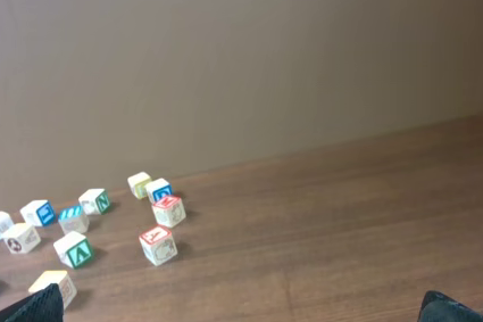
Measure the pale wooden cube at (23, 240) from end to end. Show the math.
True size ≈ 3.9 cm
Opposite edges: (13, 227), (30, 249)
Apparent size = √((30 - 13)² + (249 - 227)²) = 28 px
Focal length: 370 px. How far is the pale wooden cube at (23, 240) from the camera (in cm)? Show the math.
Depth = focal length × true size / apparent size = 370 × 3.9 / 28 = 51.5 cm
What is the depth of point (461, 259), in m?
0.35
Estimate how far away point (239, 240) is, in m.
0.44
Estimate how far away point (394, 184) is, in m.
0.50
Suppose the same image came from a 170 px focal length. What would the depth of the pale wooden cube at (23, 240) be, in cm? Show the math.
Depth = focal length × true size / apparent size = 170 × 3.9 / 28 = 23.7 cm
